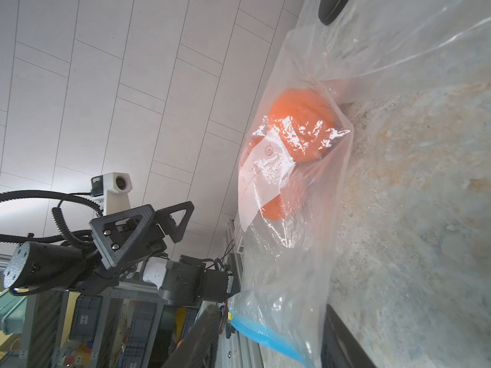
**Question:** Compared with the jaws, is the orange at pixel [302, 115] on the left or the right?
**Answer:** right

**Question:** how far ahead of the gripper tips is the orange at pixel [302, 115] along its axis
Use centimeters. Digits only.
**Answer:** 16.7

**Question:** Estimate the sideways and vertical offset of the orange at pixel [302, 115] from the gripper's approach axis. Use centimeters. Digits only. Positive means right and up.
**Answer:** (3.2, 5.7)

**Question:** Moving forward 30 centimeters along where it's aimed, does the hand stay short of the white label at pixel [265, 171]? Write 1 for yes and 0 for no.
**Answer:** 0

